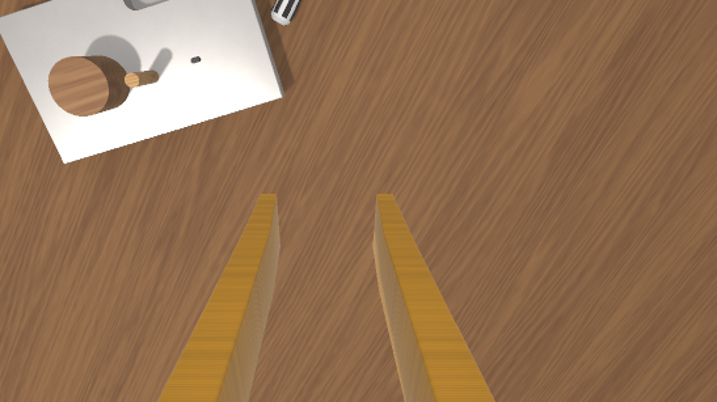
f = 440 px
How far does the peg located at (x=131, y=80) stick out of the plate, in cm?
Around 3.9 cm.

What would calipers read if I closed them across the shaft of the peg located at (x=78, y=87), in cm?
Around 3.9 cm.

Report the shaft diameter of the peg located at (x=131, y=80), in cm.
Around 0.9 cm.

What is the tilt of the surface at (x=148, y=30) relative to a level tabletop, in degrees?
Around 0°.

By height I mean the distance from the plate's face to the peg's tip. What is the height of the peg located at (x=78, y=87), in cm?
Around 3.6 cm.

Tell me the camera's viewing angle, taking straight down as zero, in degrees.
Around 20°.

